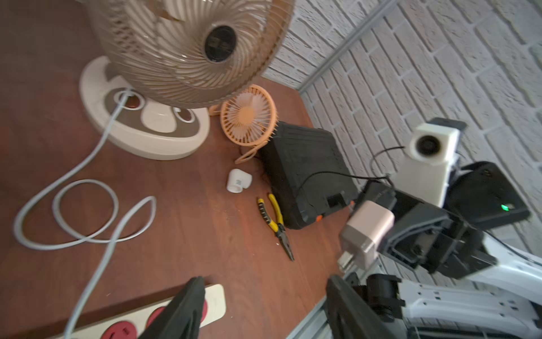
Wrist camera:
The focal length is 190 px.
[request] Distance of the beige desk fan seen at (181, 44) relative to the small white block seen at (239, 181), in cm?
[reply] 24.9 centimetres.
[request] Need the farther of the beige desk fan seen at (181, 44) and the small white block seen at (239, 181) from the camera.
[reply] The small white block.
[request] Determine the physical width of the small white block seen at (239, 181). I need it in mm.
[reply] 51 millimetres.
